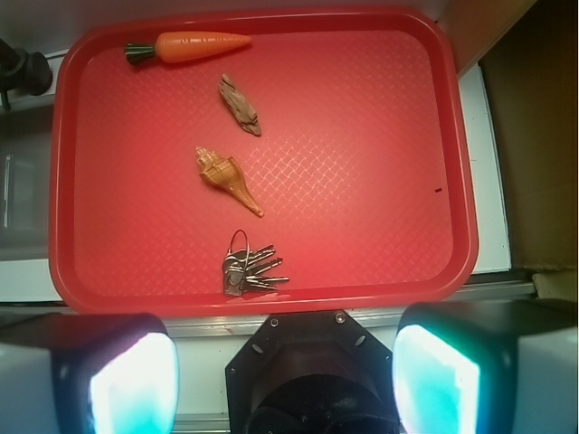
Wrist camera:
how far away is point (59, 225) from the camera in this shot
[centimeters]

28.4

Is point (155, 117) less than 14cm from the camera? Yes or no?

No.

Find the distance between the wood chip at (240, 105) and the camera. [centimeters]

28.7

